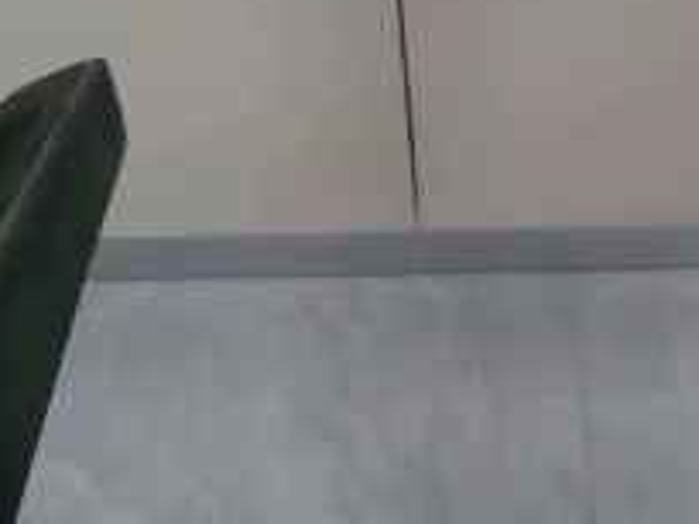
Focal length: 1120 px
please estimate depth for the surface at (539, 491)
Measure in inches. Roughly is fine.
34

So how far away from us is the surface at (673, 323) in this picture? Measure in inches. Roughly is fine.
37

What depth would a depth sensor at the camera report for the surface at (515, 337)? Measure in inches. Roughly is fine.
37

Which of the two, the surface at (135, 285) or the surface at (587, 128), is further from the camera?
surface at (135, 285)

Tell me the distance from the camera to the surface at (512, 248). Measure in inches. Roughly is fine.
38

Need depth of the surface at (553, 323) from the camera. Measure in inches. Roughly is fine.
38

